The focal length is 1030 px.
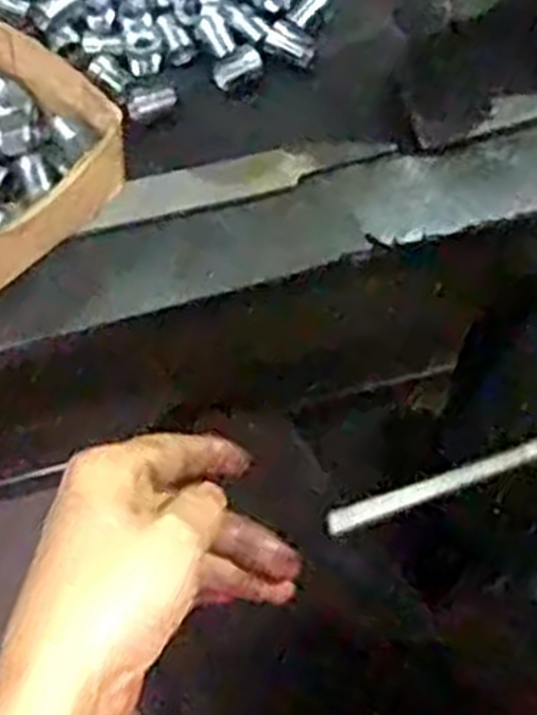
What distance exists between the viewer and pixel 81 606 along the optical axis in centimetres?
32.7

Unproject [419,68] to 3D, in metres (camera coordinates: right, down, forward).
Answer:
(0.079, -0.154, 0.549)

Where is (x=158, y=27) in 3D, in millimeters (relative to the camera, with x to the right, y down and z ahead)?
(-60, -181, 551)

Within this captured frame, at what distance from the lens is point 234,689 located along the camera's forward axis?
0.57 m

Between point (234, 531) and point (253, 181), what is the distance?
19.4cm

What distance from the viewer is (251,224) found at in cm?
51.6

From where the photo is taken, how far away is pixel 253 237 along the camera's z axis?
515 millimetres

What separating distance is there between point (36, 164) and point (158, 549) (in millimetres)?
225

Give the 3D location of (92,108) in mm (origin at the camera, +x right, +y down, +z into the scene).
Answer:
(-85, -121, 486)

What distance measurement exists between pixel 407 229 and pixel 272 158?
7.6 cm

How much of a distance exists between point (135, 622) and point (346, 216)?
260 millimetres

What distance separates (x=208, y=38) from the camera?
0.55 metres

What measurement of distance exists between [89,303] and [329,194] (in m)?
0.13

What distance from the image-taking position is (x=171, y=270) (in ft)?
1.68

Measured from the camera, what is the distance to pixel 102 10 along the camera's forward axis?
54.9cm

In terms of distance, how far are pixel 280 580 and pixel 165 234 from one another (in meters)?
0.18

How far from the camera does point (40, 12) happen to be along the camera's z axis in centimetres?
53.4

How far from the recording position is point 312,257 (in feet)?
1.69
